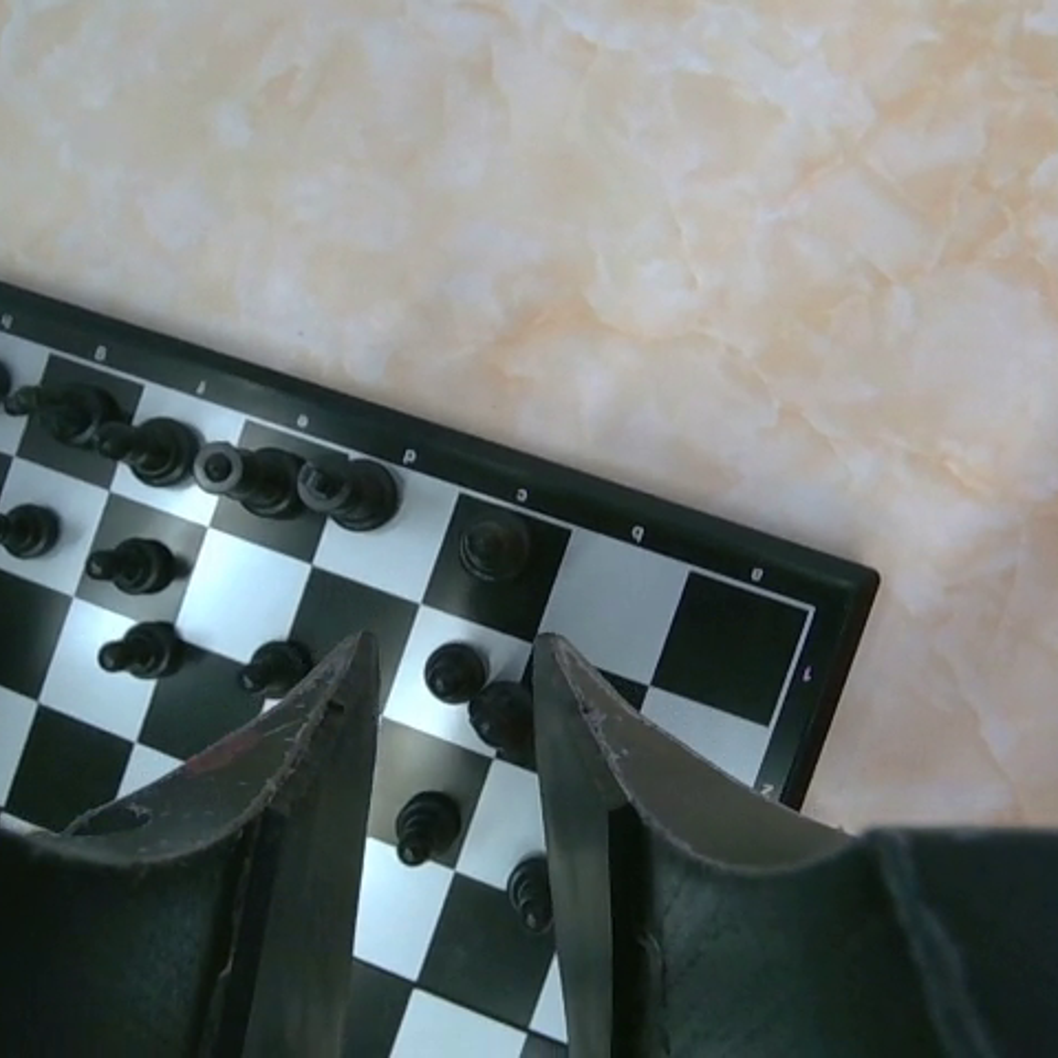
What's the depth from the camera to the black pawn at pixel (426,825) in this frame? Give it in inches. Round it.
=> Approximately 9 in.
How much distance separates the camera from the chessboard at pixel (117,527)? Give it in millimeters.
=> Close to 242 mm.
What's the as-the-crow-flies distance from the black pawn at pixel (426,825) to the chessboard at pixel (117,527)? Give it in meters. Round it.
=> It comes to 0.12 m.
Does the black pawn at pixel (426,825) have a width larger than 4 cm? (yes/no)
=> no
